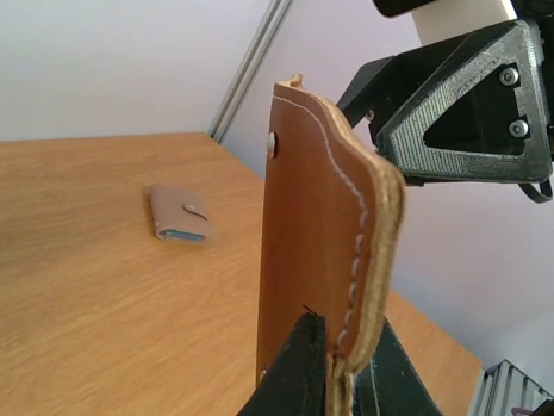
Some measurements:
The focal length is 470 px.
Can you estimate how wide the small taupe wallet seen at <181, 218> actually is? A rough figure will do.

0.08m

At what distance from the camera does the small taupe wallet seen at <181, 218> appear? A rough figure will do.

0.65m

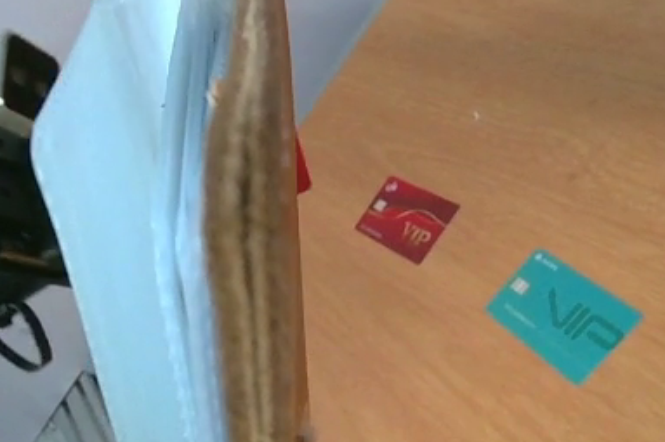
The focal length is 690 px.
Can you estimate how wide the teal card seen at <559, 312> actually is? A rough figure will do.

0.05m

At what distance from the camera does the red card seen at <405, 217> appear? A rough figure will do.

0.54m

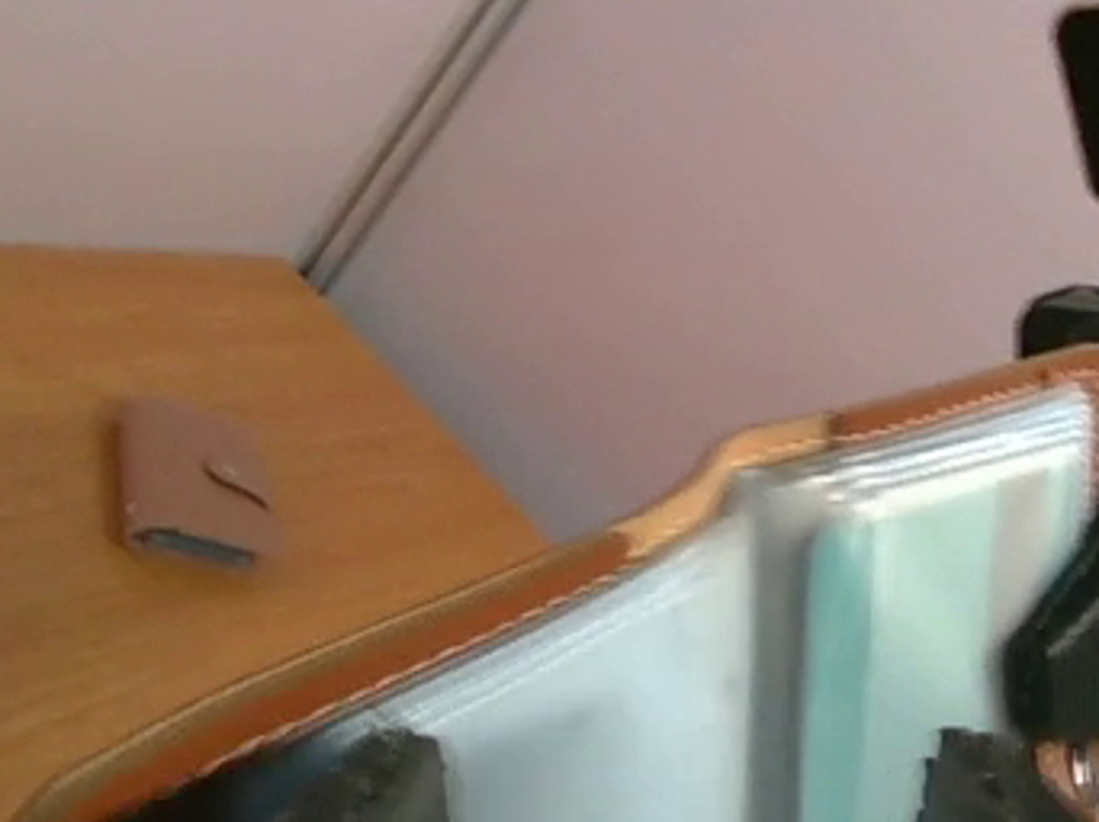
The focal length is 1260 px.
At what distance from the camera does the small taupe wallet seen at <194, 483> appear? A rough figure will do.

0.65m

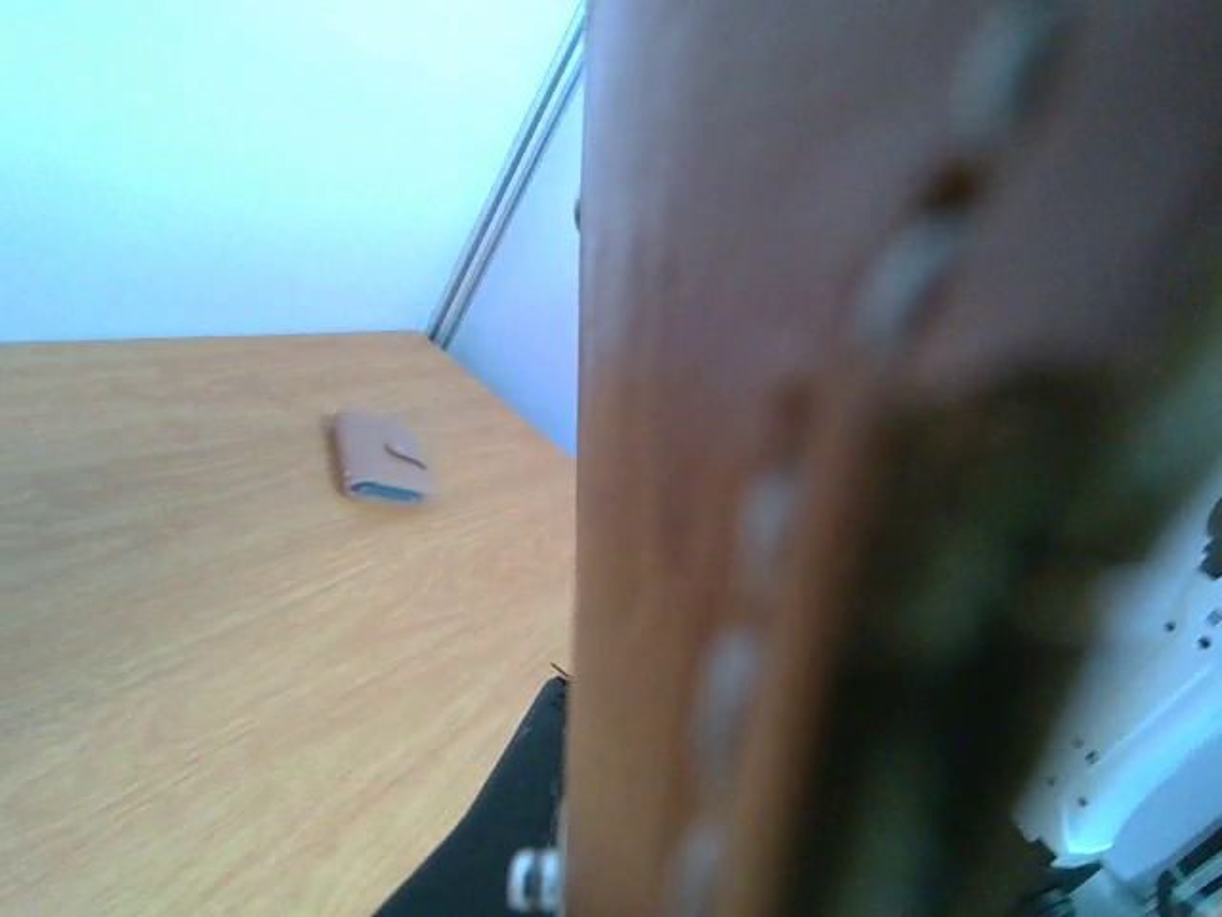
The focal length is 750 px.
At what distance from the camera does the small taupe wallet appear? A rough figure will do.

0.65m

